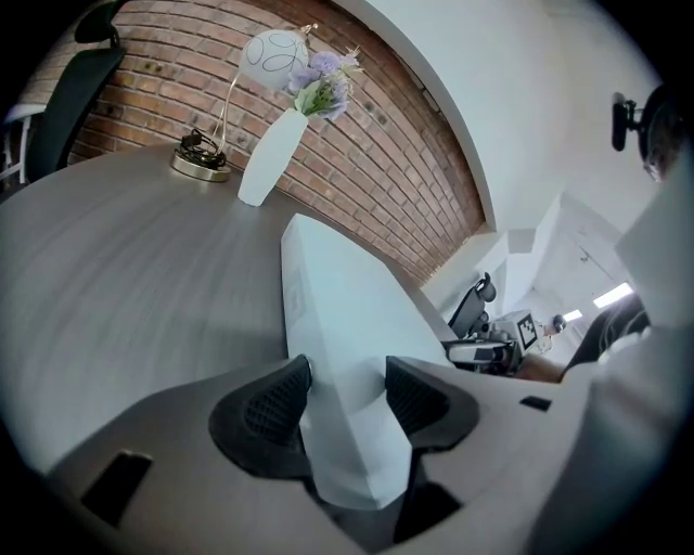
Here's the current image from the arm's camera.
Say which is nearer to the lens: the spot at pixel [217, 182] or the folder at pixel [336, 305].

folder at pixel [336, 305]

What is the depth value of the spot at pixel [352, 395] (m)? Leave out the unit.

0.082

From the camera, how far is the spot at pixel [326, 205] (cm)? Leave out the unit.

64.4

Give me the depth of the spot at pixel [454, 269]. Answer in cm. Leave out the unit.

113.6

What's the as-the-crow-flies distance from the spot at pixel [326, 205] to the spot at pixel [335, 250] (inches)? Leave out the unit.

21.2

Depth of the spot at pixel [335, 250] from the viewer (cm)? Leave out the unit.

18.3

